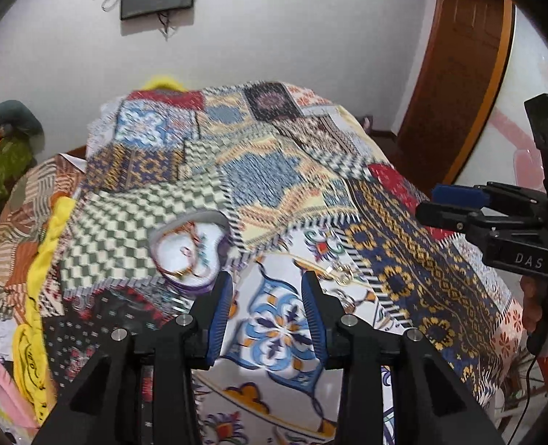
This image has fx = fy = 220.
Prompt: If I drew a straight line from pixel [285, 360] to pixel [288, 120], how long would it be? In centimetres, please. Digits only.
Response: 61

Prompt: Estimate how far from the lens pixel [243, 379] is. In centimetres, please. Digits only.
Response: 14

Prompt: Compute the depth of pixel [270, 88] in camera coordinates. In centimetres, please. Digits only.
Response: 68

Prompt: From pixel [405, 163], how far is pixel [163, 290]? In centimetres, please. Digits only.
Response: 211

